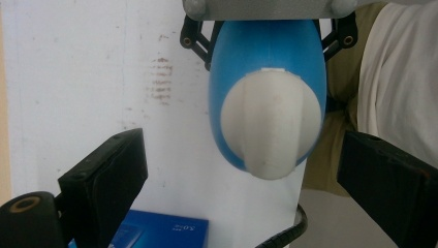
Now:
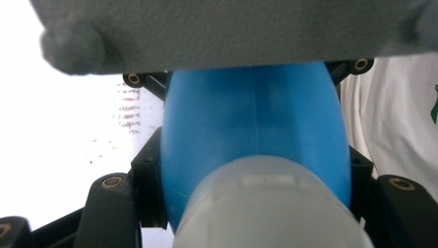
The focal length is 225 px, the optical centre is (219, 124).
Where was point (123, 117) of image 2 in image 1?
[156, 90]
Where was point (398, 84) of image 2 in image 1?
[416, 78]
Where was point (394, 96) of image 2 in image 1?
[411, 90]
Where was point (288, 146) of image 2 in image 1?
moved
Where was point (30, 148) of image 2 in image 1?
[75, 111]
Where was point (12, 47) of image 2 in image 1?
[67, 21]
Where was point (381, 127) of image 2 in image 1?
[395, 119]
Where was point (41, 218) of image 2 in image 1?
hidden
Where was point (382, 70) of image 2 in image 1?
[403, 65]
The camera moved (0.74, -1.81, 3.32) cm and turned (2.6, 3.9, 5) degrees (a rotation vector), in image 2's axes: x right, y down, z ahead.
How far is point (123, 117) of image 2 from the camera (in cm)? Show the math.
In image 1: (156, 90)
Lens distortion: small
With the camera's turn undone = (156, 90) rotated by (-2.6, -3.9, -5) degrees = (137, 106)
Shift in x = 137 - 123 = 14 px
Pixels from centre = 137 - 219 = -82 px
Depth = (focal length * move right - pixels from centre * move ahead) / shift = (225 * 0.74 - (-82) * 3.32) / 14 = (166.5 - (-272.24)) / 14 = 438.74 / 14 = 31.3 cm
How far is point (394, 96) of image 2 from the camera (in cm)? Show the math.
In image 1: (411, 90)
Lens distortion: small
With the camera's turn undone = (411, 90) rotated by (-2.6, -3.9, -5) degrees = (382, 87)
Shift in x = 382 - 394 = -12 px
Pixels from centre = 382 - 219 = 163 px
Depth = (focal length * move right - pixels from centre * move ahead) / shift = (225 * 0.74 - 163 * 3.32) / (-12) = (166.5 - 541.16) / (-12) = -374.66 / (-12) = 31.2 cm
